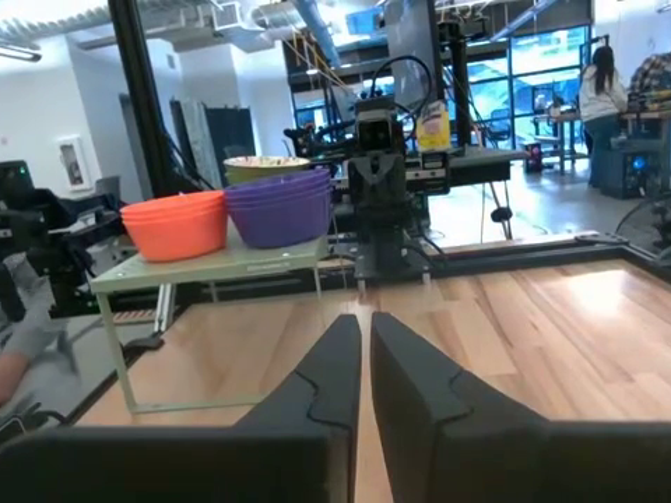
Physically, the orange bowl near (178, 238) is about 10 cm in length.
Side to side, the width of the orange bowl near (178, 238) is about 4 cm.
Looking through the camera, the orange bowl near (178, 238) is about 49 cm away.
